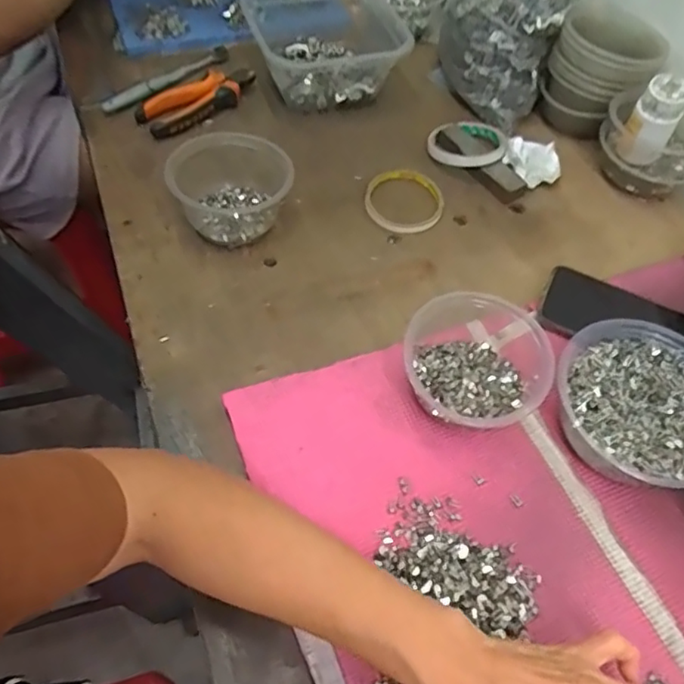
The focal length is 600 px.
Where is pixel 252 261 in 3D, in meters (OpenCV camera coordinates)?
(-0.085, -0.076, 0.571)

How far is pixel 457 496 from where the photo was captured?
0.449 meters

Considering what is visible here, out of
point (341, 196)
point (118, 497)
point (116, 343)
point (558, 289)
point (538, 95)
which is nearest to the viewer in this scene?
point (118, 497)

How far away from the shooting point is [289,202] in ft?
1.990

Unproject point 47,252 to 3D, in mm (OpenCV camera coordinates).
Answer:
(-497, -150, 1009)

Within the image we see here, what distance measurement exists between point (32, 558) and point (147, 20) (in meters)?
0.682

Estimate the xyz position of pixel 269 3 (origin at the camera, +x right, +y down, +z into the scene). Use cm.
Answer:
(-9.0, -42.0, 74.2)

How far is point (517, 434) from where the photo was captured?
0.478m

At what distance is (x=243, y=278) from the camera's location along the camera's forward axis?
559 millimetres

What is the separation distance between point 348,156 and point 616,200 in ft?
0.985

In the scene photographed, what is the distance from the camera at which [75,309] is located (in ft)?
2.828

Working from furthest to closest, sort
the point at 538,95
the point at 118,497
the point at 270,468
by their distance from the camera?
the point at 538,95, the point at 270,468, the point at 118,497

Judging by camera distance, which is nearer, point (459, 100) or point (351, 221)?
point (351, 221)

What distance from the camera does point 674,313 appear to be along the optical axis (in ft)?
1.948

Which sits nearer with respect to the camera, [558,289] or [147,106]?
[558,289]

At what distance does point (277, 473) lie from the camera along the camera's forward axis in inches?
17.64

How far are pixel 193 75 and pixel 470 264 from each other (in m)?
0.424

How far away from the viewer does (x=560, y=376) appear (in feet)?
1.488

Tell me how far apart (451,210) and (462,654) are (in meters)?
0.436

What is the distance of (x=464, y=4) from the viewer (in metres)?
0.665

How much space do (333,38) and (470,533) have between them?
2.013 ft

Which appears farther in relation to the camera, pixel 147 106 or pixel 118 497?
pixel 147 106
